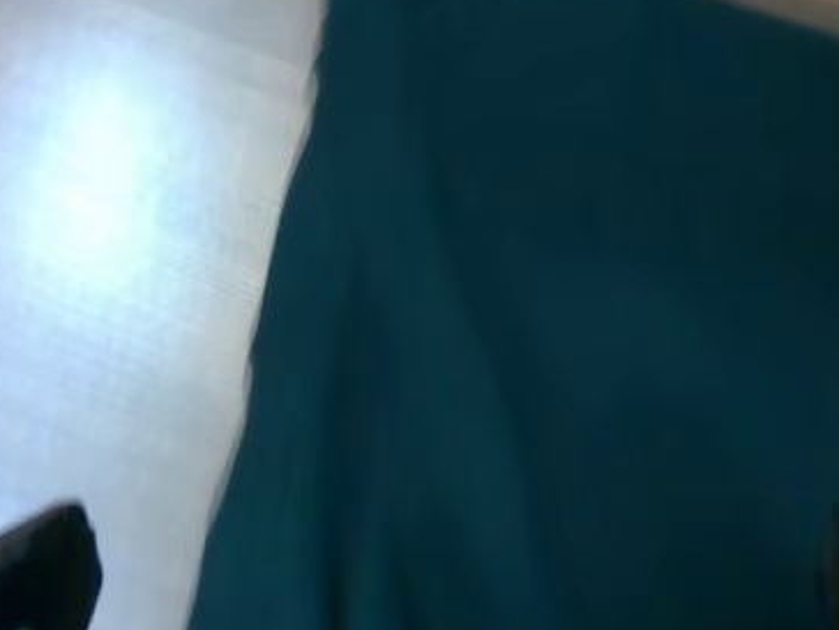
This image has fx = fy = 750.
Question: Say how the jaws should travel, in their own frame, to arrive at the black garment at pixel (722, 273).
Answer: Right by 10.5 cm; down by 6.1 cm; forward by 20.1 cm

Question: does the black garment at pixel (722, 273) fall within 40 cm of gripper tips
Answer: Yes

